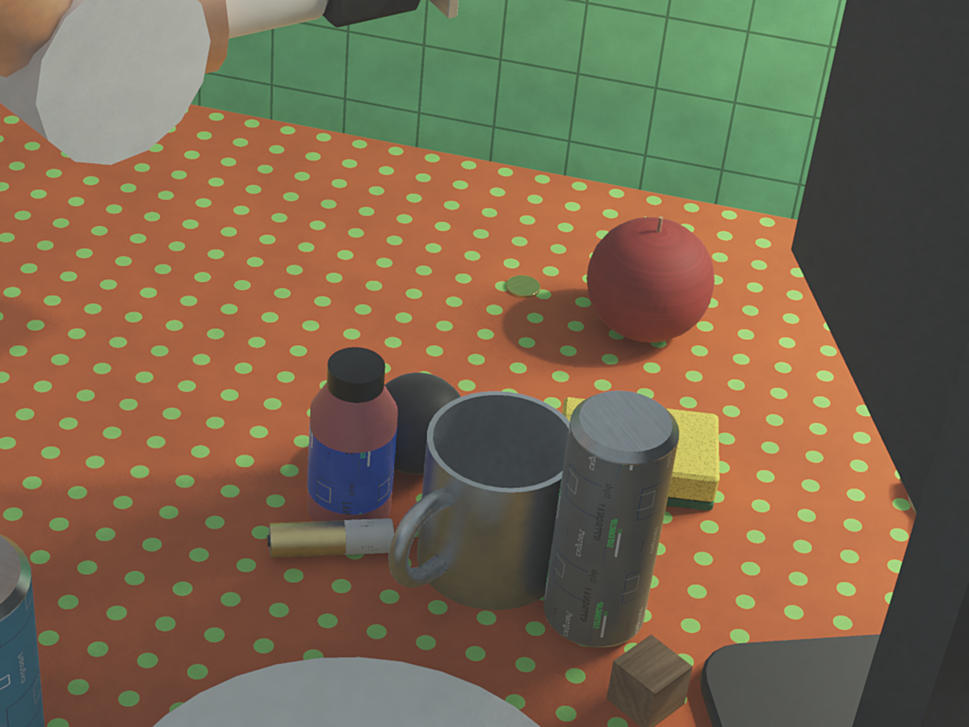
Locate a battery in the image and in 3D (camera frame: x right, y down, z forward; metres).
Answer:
(329,538), at (-0.081, 0.092, 1.024)

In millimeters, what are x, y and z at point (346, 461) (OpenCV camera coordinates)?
(-72, 51, 1017)

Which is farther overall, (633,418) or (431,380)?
(431,380)

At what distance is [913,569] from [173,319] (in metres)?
0.519

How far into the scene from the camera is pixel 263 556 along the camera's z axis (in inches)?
40.61

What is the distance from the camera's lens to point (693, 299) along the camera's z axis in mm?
1166

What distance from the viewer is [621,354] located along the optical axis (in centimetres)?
119.3

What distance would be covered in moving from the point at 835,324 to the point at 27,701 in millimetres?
441

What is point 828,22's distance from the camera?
52.24 inches

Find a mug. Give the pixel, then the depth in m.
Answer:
(478, 521), 0.977 m

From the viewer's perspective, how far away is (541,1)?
1.365 meters

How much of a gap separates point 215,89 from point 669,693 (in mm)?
697

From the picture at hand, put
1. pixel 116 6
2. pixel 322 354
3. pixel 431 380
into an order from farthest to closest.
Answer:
1. pixel 322 354
2. pixel 431 380
3. pixel 116 6

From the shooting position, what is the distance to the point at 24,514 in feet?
3.416

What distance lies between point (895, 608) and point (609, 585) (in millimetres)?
158

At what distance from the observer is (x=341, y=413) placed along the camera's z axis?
1.005m

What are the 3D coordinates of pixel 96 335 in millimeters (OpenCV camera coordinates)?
(-232, -17, 1165)

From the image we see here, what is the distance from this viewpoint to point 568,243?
128.0cm

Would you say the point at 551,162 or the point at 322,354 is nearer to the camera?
the point at 322,354
